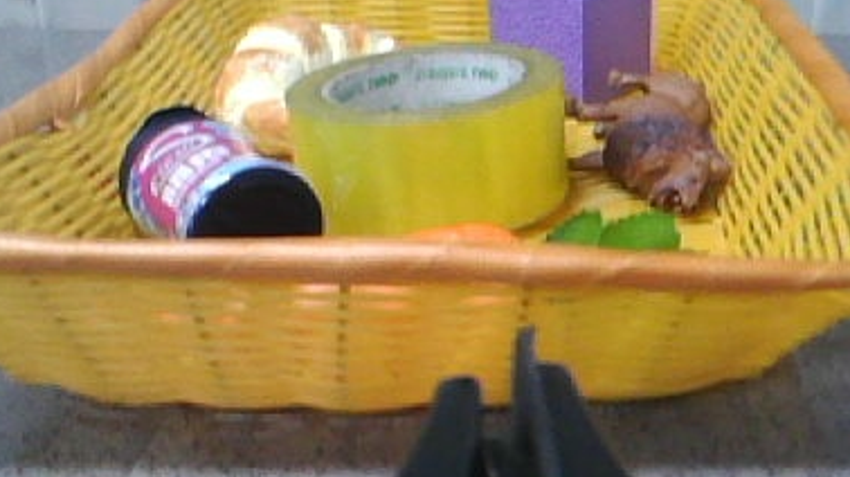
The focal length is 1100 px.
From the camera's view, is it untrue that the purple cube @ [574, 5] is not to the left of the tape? No
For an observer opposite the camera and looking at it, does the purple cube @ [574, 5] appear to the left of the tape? Yes
